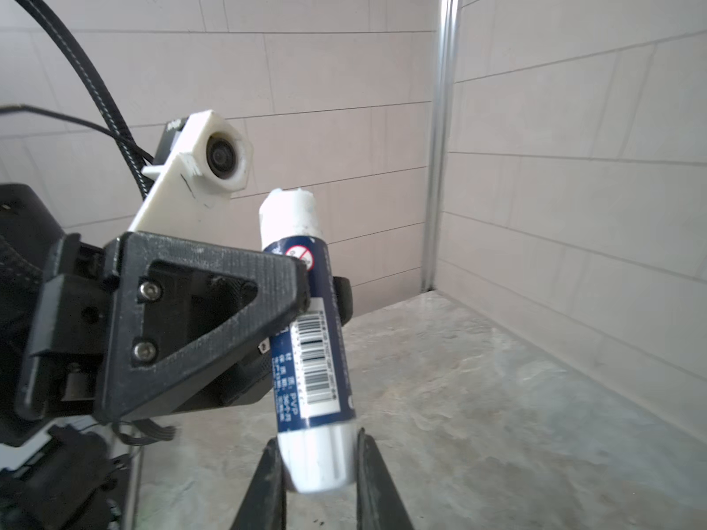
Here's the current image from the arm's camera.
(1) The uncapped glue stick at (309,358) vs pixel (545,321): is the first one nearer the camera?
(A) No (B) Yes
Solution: (B)
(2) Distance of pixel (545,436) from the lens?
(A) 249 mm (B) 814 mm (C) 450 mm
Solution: (C)
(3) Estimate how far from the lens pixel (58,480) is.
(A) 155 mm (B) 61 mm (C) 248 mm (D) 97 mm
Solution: (C)
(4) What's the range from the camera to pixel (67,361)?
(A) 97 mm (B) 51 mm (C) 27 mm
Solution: (A)
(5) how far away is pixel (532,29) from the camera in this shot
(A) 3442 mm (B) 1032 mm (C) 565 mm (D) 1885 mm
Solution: (C)
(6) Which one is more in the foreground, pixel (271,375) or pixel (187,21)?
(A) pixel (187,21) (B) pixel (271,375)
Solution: (B)
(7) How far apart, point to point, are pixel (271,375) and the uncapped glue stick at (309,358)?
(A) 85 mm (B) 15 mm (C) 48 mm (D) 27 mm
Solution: (C)
